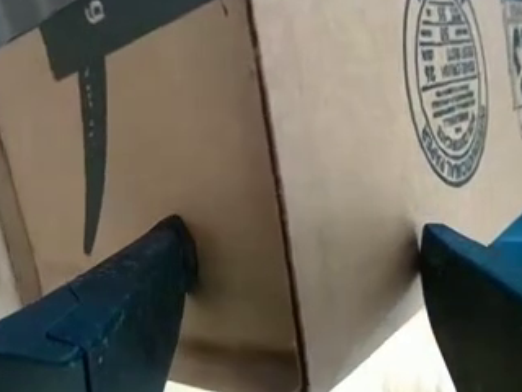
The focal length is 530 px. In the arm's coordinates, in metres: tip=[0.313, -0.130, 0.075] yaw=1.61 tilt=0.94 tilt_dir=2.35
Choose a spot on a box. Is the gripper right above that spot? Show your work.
Box: at (317, 105)
Going straight down, the gripper lands at: (293, 252)
Error right in the picture ≈ -0.015 m, ignoring height (the point only appears right of the landing spot because of the viewpoint)
Error up in the picture ≈ 0.024 m
Picture right, in the arm's axes = (cos(yaw), sin(yaw)) = (cos(1.61), sin(1.61)) = (-0.039, 0.999)
Picture up, in the arm's axes = (-sin(yaw), cos(yaw)) = (-0.999, -0.039)
Move = error right * picture right + error up * picture up = -0.015 * (-0.039, 0.999) + 0.024 * (-0.999, -0.039) = (-0.023, -0.016) m
New position = tip + move = (0.313, -0.130) + (-0.023, -0.016) = (0.290, -0.146) m
Distance to move = sqrt((-0.023)^2 + (-0.016)^2) = 0.028 m
Lined up (within 0.02 m)? 0.028 >= 0.02, so no
